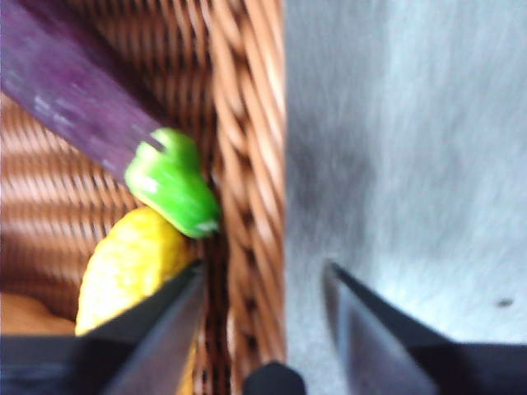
Lining up the fingers on the purple eggplant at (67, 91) means moving them 64mm to the left and 61mm up.
For the jaws to reach the yellow vegetable, they need to travel 45mm to the left, 9mm up and 7mm back.
Looking down the gripper's axis, the fingertips are behind the purple eggplant by 6mm.
